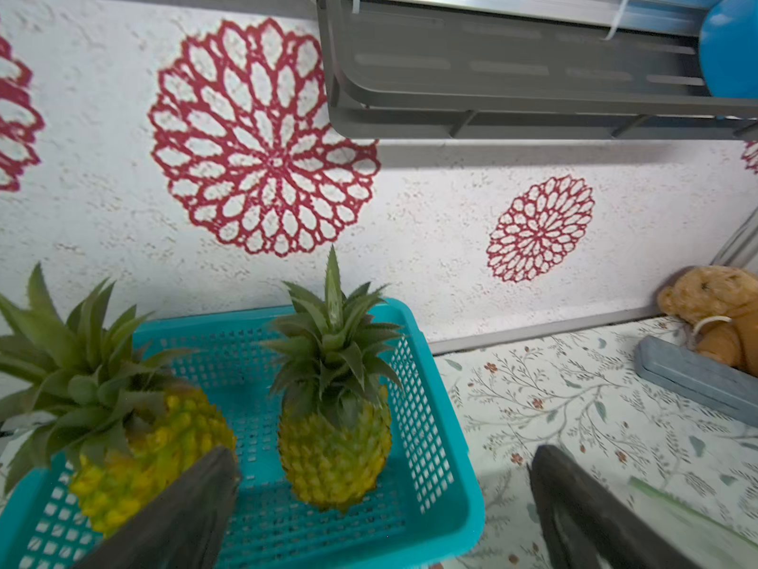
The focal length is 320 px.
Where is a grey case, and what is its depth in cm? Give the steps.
Pixel: (671, 366)
Opposite edges: (700, 403), (718, 362)
Size in the image = √((718 - 700)² + (403 - 362)²) = 45 px
Physical size ≈ 6.3 cm
Depth = focal length · physical size / size in the image = 320 · 6.3 / 45 = 44.8 cm
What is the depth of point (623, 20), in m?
0.267
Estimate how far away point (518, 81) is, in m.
0.223
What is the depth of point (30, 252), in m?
0.290
